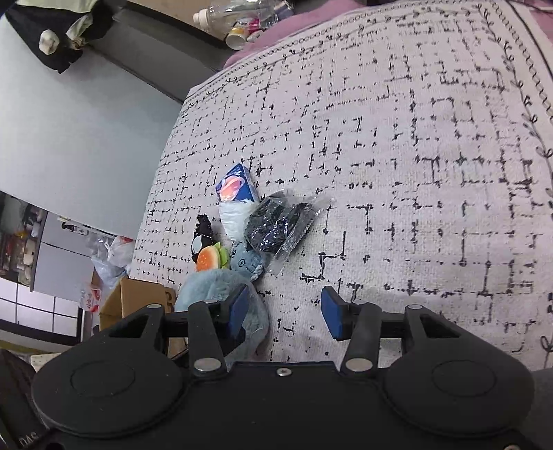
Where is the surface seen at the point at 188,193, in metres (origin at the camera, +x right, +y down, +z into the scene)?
(-0.169, -0.060, 0.431)

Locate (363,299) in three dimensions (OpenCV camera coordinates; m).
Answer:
(0.062, 0.056, 0.192)

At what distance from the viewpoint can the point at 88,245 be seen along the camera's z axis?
52.00 inches

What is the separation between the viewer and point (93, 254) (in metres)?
1.345

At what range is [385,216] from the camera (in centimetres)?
19.9

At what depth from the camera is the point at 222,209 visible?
0.279 meters

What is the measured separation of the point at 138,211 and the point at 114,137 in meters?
0.463

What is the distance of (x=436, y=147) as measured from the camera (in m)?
0.185

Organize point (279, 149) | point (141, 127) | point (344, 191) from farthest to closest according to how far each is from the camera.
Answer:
point (141, 127) > point (279, 149) > point (344, 191)

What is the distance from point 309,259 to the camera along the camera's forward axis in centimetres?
23.1

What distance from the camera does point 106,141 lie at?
113.6 cm

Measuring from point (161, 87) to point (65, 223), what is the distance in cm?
106.3

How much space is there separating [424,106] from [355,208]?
0.403 feet

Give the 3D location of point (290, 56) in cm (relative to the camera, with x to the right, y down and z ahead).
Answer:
(1.0, -27.9, 35.5)

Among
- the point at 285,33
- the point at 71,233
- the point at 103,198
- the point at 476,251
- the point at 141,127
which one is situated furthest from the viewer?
the point at 71,233

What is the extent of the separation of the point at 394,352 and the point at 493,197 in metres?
0.138

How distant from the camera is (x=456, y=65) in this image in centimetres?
18.4

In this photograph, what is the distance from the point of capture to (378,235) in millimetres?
198

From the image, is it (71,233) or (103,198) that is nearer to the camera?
(103,198)

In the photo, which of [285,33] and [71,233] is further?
[71,233]

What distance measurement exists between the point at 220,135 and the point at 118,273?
147.4cm

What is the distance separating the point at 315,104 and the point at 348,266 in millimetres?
203
